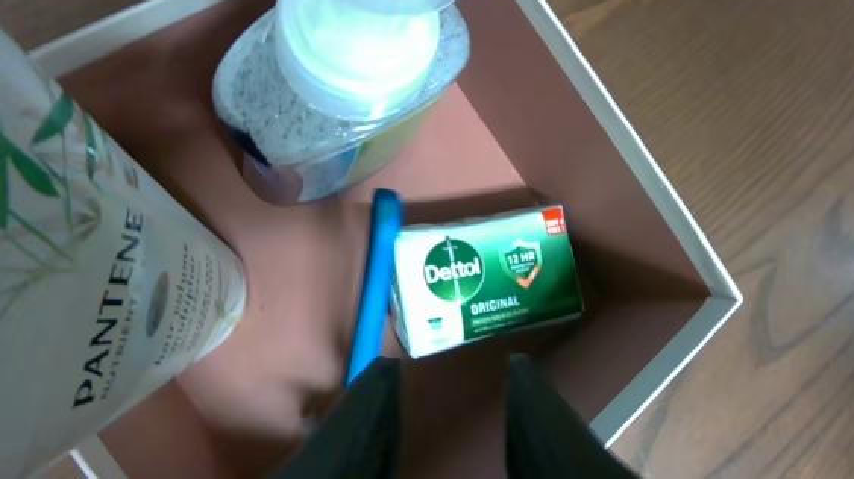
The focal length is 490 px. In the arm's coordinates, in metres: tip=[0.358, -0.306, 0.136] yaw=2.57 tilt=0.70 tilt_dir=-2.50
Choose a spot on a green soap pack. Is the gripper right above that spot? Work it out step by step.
Green soap pack: pixel (486, 281)
Going straight down, the gripper lands at: (356, 335)
Offset right in the image ≈ 0.054 m
Offset up in the image ≈ 0.024 m
Image right, in the arm's axes = (cos(yaw), sin(yaw)) = (cos(2.57), sin(2.57)) = (-0.841, 0.541)
Image up, in the arm's axes = (-sin(yaw), cos(yaw)) = (-0.541, -0.841)
Move = offset right × image right + offset up × image up = 0.054 × (-0.841, 0.541) + 0.024 × (-0.541, -0.841) = (-0.058, 0.009) m
Goal = tip + move = (0.358, -0.306) + (-0.058, 0.009) = (0.300, -0.297) m
Length of the move = √((-0.058)² + 0.009²) = 0.059 m
Lined up (within 0.02 m)? 0.059 ≥ 0.02, so no
